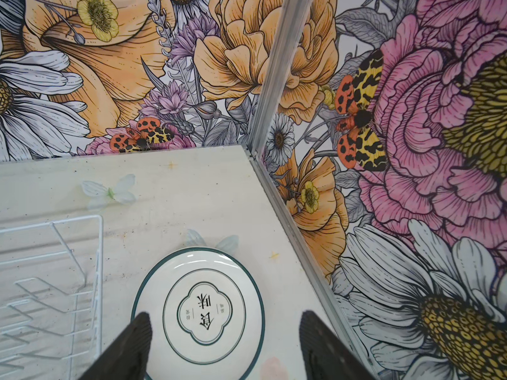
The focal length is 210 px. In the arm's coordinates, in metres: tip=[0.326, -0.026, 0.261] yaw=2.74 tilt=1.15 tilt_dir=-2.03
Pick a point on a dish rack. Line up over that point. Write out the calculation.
Dish rack: pixel (15, 282)
Spot straight below the gripper: (199, 364)
Gap right in the picture ~ -0.282 m
Gap up in the picture ~ 0.095 m
Picture right, in the arm's axes = (cos(yaw), sin(yaw)) = (cos(2.74), sin(2.74)) = (-0.920, 0.391)
Picture up, in the arm's axes = (-sin(yaw), cos(yaw)) = (-0.391, -0.920)
Move = gap right * picture right + gap up * picture up = -0.282 * (-0.920, 0.391) + 0.095 * (-0.391, -0.920) = (0.222, -0.198) m
Target = tip + move = (0.326, -0.026) + (0.222, -0.198) = (0.548, -0.224) m
Distance to move = sqrt(0.222**2 + (-0.198)**2) = 0.297 m
Lined up before the move (within 0.02 m)? 0.297 >= 0.02, so no
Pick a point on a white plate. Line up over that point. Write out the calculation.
White plate: pixel (198, 296)
Spot straight below the gripper: (199, 364)
Gap right in the picture ~ -0.007 m
Gap up in the picture ~ 0.077 m
Picture right, in the arm's axes = (cos(yaw), sin(yaw)) = (cos(2.74), sin(2.74)) = (-0.920, 0.391)
Picture up, in the arm's axes = (-sin(yaw), cos(yaw)) = (-0.391, -0.920)
Move = gap right * picture right + gap up * picture up = -0.007 * (-0.920, 0.391) + 0.077 * (-0.391, -0.920) = (-0.024, -0.074) m
Target = tip + move = (0.326, -0.026) + (-0.024, -0.074) = (0.302, -0.100) m
Distance to move = sqrt((-0.024)**2 + (-0.074)**2) = 0.078 m
Lined up before the move (within 0.02 m)? 0.078 >= 0.02, so no
